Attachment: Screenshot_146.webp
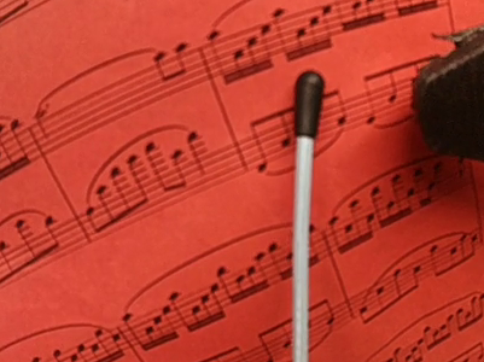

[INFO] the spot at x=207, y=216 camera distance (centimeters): 8
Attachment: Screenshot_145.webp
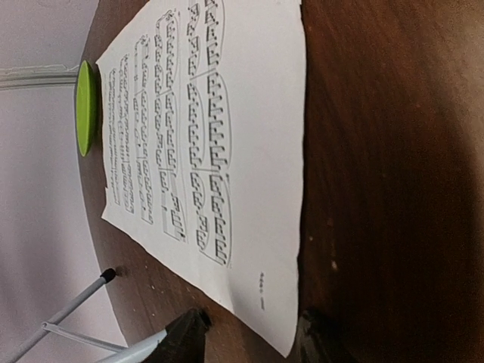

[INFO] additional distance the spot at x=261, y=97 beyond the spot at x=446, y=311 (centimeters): 4
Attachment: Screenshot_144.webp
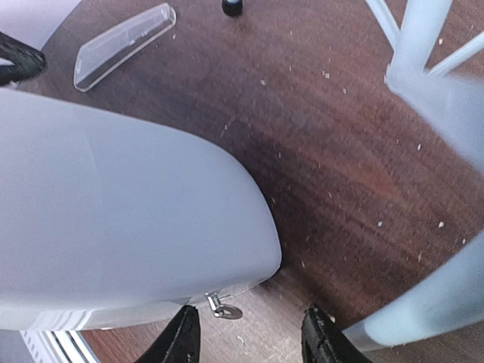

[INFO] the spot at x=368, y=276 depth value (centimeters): 14
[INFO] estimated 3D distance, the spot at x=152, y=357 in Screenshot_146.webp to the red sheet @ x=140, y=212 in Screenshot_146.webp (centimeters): 3
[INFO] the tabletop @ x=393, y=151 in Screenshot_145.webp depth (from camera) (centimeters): 6
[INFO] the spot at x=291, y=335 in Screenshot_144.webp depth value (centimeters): 14
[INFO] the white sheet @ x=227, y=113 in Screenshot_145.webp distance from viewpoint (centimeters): 11
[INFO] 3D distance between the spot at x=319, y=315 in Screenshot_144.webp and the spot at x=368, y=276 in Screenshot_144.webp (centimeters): 8
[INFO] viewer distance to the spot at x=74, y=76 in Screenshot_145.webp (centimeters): 56
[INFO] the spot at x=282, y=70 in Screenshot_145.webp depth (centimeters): 9
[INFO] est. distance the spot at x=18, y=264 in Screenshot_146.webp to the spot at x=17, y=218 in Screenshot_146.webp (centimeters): 1
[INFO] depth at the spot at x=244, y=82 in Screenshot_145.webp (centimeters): 10
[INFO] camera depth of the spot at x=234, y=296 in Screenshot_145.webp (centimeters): 13
